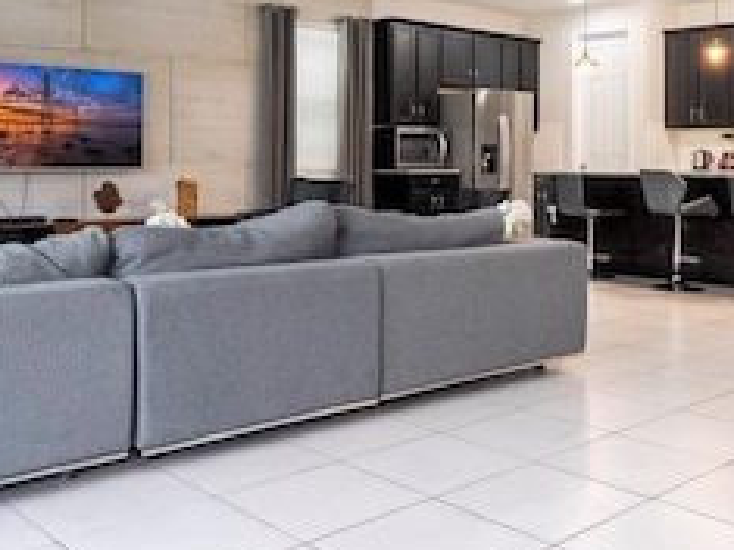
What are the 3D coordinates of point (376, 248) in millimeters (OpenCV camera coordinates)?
(49, -125, 3870)

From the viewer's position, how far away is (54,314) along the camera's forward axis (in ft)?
9.83

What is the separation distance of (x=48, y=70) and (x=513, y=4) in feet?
17.0

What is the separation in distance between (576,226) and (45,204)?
4.45 metres

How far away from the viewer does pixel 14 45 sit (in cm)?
717

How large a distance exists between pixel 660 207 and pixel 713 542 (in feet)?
15.8

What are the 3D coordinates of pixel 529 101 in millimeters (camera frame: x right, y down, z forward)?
(1818, -1945, 10032)

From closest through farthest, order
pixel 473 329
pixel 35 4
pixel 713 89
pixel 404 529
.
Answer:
pixel 404 529
pixel 473 329
pixel 35 4
pixel 713 89

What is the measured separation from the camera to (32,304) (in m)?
2.96

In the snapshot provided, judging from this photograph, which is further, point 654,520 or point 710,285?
point 710,285

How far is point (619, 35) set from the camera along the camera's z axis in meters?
9.87

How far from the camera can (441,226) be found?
160 inches

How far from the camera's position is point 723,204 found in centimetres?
700

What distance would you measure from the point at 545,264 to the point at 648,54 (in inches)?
241

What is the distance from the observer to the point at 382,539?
104 inches

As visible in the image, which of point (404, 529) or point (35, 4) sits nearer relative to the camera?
point (404, 529)

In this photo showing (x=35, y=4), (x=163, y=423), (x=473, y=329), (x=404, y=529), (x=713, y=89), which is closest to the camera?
(x=404, y=529)

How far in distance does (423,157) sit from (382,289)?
5869mm

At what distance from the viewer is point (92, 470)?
10.8ft

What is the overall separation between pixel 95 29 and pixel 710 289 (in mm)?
5364

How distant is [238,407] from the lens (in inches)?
135

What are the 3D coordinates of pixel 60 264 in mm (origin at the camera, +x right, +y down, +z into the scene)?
(-1005, -54, 3191)

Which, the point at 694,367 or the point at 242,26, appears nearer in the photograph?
the point at 694,367
